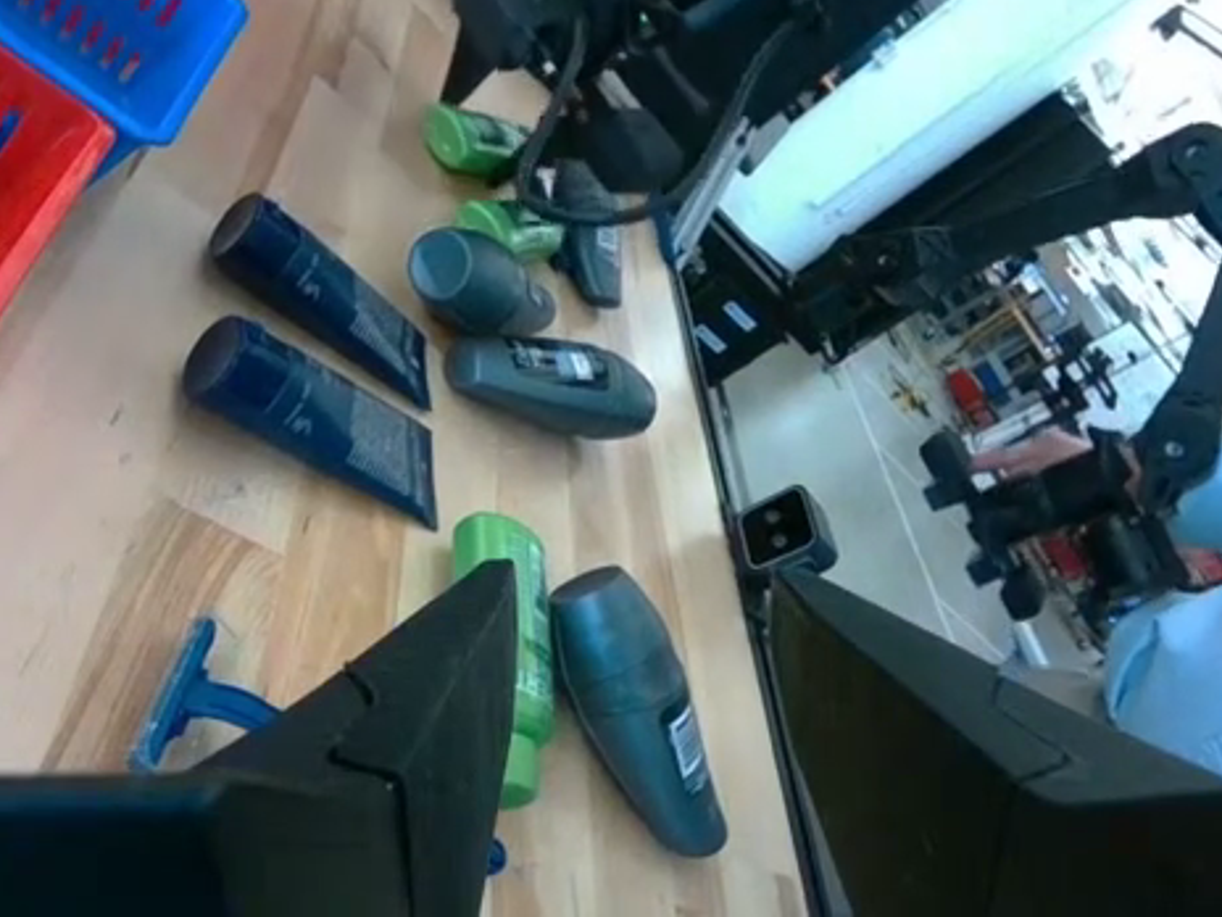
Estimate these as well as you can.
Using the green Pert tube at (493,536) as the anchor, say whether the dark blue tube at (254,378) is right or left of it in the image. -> left
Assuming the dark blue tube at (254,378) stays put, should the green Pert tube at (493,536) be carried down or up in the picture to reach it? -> up
